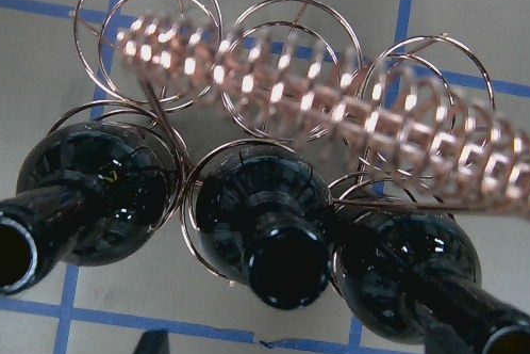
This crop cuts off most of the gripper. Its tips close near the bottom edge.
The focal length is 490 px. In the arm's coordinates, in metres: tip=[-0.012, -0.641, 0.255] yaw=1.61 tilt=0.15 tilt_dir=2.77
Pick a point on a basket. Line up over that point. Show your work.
Basket: pixel (341, 115)
Spot straight below the gripper: (255, 248)
Error right in the image ≈ 0.000 m
Error up in the image ≈ 0.064 m
Image right, in the arm's axes = (cos(yaw), sin(yaw)) = (cos(1.61), sin(1.61)) = (-0.039, 0.999)
Image up, in the arm's axes = (-sin(yaw), cos(yaw)) = (-0.999, -0.039)
Move = error right · image right + error up · image up = 0.000 · (-0.039, 0.999) + 0.064 · (-0.999, -0.039) = (-0.064, -0.002) m
New position = tip + move = (-0.012, -0.641) + (-0.064, -0.002) = (-0.076, -0.643) m
Length of the move = √((-0.064)² + (-0.002)²) = 0.064 m
Lined up before the move (within 0.02 m)? 0.064 ≥ 0.02, so no
